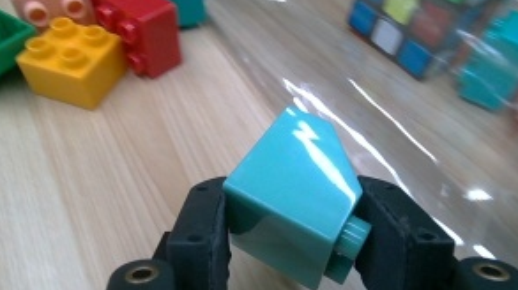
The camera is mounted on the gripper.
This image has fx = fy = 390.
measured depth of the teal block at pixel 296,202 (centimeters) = 7.7
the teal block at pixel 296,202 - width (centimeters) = 2.9
